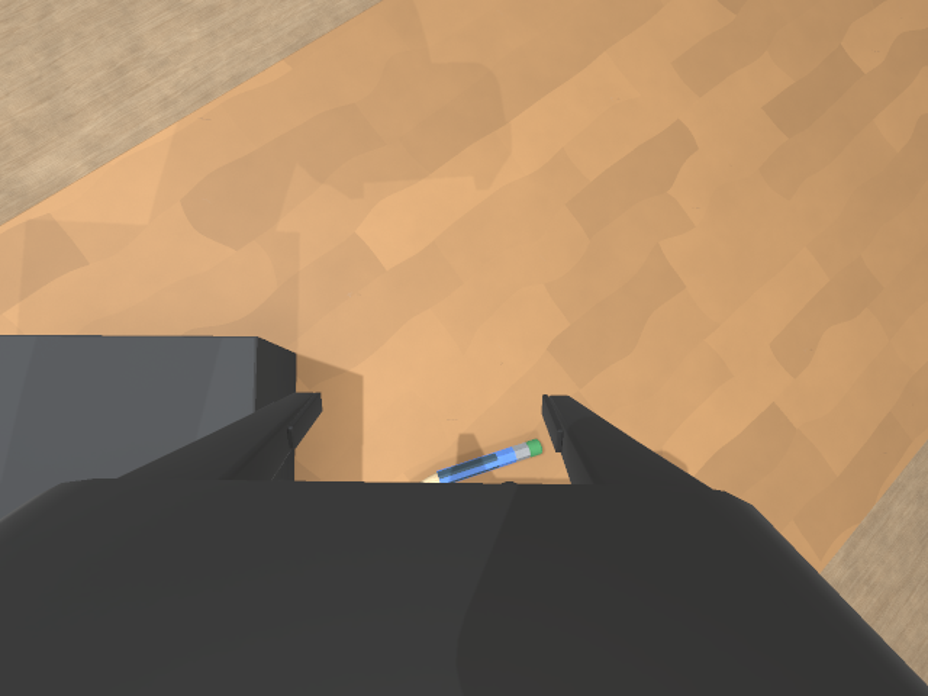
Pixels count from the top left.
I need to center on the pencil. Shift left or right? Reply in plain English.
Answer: To grasp the pencil, the jaws have to slide right.
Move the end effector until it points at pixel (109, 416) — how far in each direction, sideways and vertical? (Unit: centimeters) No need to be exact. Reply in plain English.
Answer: Aiming the tool tip at pixel (109, 416) without moving forward requires 13 centimetres left and 2 centimetres down.
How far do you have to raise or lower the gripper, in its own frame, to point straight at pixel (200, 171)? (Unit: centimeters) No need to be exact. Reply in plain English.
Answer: Seen from the wrist camera, pixel (200, 171) sits off the gripper axis vertically, at 8 centimetres up.
